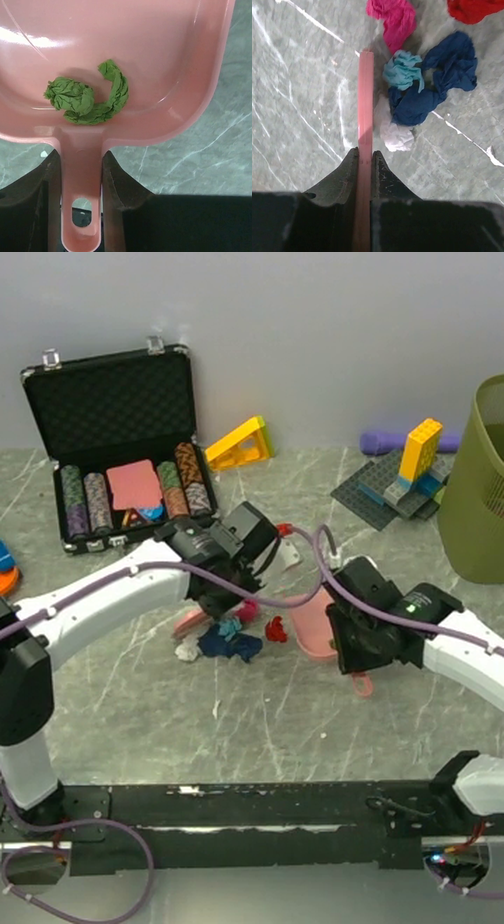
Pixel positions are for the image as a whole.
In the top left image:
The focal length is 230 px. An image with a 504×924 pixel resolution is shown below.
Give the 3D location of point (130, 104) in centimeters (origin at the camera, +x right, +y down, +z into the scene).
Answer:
(0.2, -1.4, 14.8)

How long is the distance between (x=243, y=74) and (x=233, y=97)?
0.024 meters

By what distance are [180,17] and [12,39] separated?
0.096 m

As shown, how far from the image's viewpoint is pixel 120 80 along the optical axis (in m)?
0.136

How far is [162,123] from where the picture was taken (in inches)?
5.44

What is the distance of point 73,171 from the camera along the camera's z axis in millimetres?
133

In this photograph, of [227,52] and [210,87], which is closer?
[210,87]

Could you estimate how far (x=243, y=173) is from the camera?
0.304 meters

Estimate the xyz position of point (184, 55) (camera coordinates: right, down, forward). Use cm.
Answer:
(3.3, -4.1, 13.9)

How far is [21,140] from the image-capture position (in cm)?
11.9

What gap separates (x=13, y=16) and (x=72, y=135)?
7.5 centimetres

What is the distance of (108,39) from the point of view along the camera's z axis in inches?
5.18

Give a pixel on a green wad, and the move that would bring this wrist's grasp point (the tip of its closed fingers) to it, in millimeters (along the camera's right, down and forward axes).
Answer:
(87,96), offset (6, -35, -19)

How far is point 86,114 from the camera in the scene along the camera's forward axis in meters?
0.136

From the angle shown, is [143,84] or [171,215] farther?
[143,84]

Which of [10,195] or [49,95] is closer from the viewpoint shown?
[10,195]

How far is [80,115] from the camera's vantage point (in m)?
0.131

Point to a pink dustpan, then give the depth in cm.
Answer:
(85, 42), 13.1 cm

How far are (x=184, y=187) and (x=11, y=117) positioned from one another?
0.788ft
